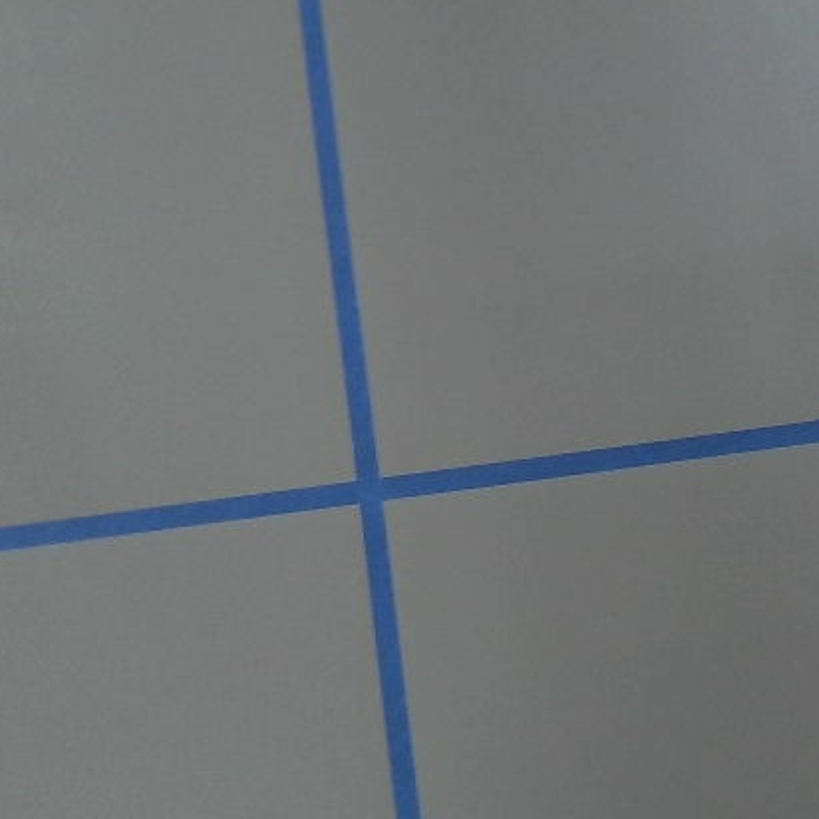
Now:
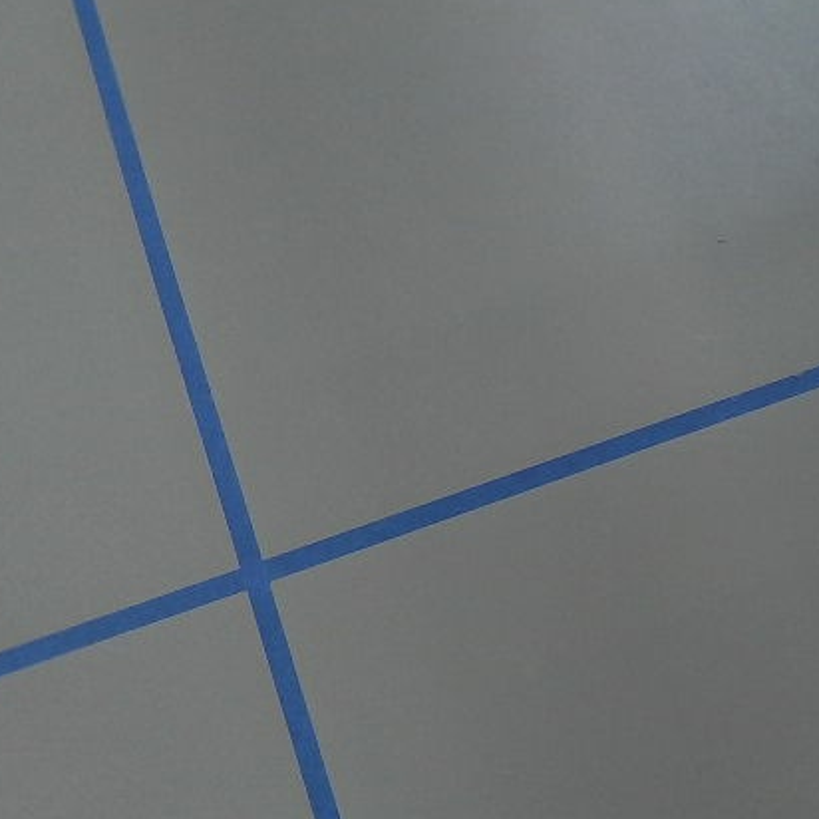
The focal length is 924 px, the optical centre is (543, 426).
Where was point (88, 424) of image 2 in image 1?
[231, 304]
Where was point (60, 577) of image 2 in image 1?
[177, 453]
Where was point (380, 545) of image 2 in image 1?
[500, 488]
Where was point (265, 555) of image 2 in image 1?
[383, 473]
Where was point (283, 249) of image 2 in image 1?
[457, 163]
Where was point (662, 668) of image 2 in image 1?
[762, 673]
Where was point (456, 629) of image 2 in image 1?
[560, 588]
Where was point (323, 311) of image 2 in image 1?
[485, 235]
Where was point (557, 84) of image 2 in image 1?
[771, 44]
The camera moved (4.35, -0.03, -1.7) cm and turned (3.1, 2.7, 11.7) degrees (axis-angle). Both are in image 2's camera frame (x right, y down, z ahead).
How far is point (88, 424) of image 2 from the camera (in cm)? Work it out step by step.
In image 1: (231, 304)
Lens distortion: small
Corrected for the turn = (231, 304) rotated by (-3.1, -2.7, -11.7) degrees = (170, 424)
Parallax in x = 170 − 88 = 82 px
Pixels from centre = 170 − 543 = -373 px
Depth = (focal length × move right − pixels from centre × move ahead) / parallax = (924 × 4.35 − (-373) × (-1.7)) / 82 = (4019.4 − 634.1) / 82 = 3385.3 / 82 = 41.3 cm
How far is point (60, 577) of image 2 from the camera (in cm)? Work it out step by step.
In image 1: (177, 453)
Lens distortion: small
Corrected for the turn = (177, 453) rotated by (-3.1, -2.7, -11.7) degrees = (143, 584)
Parallax in x = 143 − 60 = 83 px
Pixels from centre = 143 − 543 = -400 px
Depth = (focal length × move right − pixels from centre × move ahead) / parallax = (924 × 4.35 − (-400) × (-1.7)) / 83 = (4019.4 − 680) / 83 = 3339.4 / 83 = 40.2 cm
